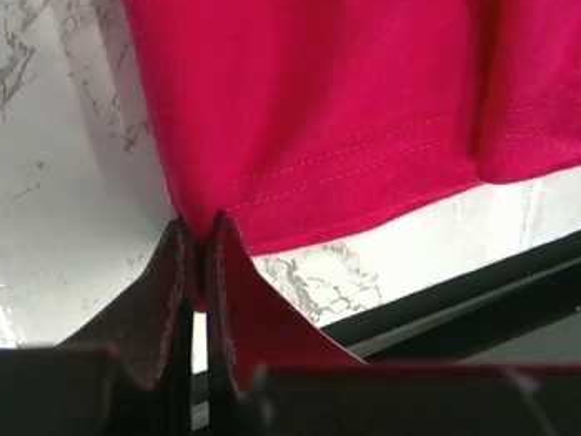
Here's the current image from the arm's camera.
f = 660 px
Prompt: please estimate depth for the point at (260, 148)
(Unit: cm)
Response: 14.4

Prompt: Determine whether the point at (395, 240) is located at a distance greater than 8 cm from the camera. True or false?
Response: True

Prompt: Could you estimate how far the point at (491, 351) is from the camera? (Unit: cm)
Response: 24.0

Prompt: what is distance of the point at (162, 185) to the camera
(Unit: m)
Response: 0.142

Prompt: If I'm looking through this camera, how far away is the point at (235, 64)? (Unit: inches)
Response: 5.0

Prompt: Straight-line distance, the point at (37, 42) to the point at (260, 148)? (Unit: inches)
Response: 2.1

